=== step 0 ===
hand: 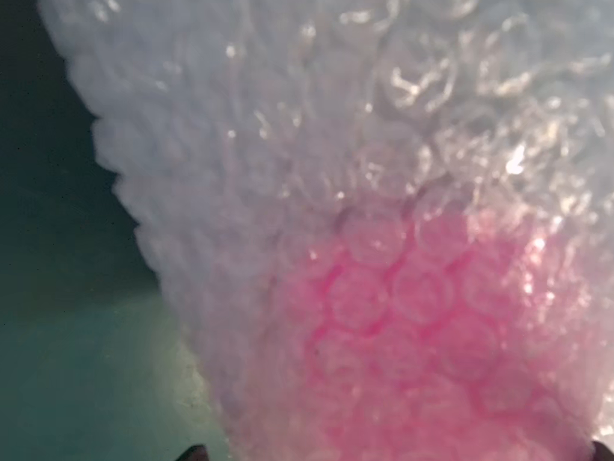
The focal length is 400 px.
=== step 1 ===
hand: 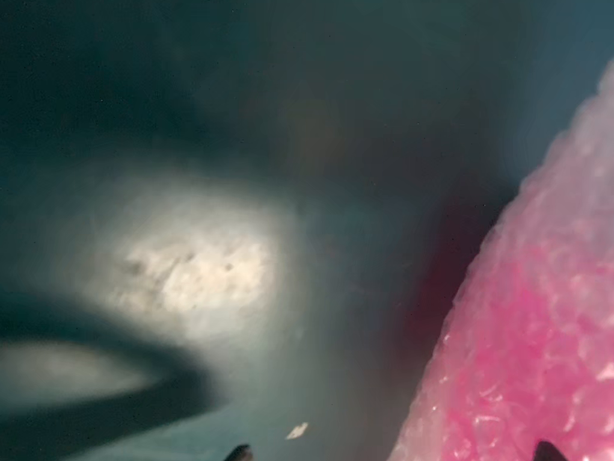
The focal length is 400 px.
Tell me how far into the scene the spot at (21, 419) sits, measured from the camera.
8.7 centimeters or so.
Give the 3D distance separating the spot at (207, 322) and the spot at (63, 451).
Somewhere around 3.4 centimeters.
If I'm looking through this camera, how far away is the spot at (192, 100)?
Approximately 6.9 centimeters.
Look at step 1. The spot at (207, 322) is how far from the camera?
Maybe 9.4 centimeters.
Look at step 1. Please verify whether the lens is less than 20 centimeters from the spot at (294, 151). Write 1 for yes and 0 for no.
1
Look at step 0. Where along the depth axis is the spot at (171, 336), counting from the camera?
Close to 15.0 centimeters.
